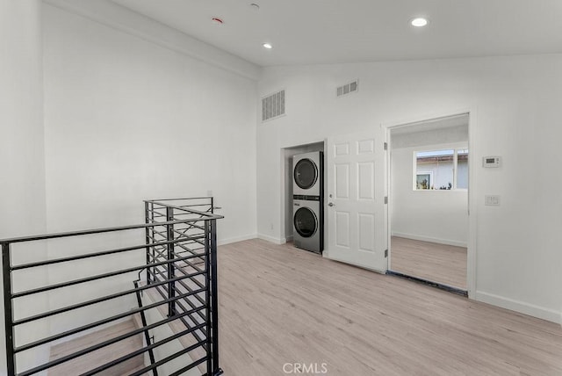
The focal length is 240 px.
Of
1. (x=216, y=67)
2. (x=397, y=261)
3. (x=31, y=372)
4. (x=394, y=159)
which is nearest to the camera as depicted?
(x=31, y=372)

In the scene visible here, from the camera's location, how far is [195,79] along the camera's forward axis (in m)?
4.21

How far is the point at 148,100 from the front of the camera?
145 inches

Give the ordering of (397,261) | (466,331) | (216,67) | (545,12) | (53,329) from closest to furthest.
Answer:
1. (545,12)
2. (466,331)
3. (53,329)
4. (397,261)
5. (216,67)

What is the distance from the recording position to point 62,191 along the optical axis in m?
2.96

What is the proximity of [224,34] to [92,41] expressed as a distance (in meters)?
1.76

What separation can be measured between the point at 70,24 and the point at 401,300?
5156 mm

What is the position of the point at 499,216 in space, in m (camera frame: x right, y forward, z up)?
(2.20, 2.41, -0.29)

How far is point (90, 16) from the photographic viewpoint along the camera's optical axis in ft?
10.2

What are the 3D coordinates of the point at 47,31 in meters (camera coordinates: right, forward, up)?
(-2.81, 2.88, 1.89)

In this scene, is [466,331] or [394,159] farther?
[394,159]

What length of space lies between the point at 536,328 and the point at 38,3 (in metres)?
5.76

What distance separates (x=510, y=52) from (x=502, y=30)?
0.52m

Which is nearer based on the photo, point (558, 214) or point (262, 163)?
point (558, 214)

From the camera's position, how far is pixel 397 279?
306 centimetres

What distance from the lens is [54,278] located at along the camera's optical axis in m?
2.87

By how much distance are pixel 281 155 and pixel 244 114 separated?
3.96ft

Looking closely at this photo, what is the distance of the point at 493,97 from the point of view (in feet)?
7.89

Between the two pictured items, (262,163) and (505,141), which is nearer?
(505,141)

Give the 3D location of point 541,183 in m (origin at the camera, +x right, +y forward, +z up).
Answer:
(2.39, 2.19, 0.04)

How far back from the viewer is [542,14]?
1.62 meters

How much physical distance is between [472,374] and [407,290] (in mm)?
1214

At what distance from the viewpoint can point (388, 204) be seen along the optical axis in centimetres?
326
